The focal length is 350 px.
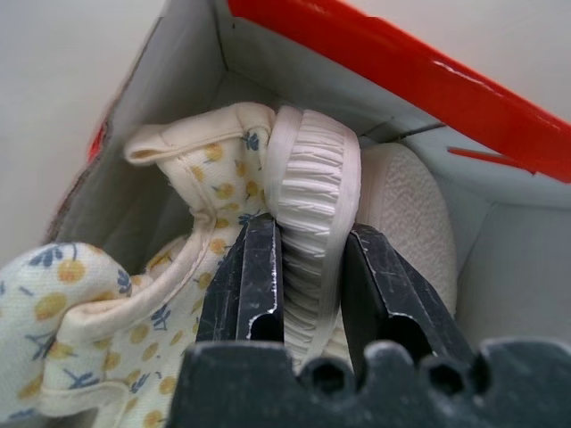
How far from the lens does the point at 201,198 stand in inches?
3.78

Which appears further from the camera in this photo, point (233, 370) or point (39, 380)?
point (39, 380)

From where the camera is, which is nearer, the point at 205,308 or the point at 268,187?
the point at 205,308

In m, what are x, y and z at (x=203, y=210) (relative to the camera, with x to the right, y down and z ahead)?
(-0.022, -0.001, 0.098)

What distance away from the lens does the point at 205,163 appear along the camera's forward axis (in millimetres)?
92

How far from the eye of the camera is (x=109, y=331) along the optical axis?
7.6cm

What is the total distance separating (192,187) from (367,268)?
0.051 meters

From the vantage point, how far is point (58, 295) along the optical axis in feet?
0.227

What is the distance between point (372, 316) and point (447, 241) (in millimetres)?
79

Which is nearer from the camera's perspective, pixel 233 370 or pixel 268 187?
pixel 233 370

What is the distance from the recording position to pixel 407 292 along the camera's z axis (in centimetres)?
6.6

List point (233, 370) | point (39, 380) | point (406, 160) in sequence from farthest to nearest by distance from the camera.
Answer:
1. point (406, 160)
2. point (39, 380)
3. point (233, 370)

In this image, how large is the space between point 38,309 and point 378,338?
0.065 m

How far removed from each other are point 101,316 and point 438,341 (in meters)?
0.066

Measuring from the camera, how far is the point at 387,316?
0.204 feet

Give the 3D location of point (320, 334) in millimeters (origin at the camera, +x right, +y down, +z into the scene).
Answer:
(10, 32, 94)

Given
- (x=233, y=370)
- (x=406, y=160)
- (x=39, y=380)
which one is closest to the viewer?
(x=233, y=370)

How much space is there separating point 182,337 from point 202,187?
4.3cm

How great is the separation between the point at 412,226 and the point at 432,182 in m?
0.022

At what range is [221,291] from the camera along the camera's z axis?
66 millimetres

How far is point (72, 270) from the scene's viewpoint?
0.070 meters

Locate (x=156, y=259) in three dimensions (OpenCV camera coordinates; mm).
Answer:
(-36, 13, 102)

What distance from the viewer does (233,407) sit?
0.147 ft
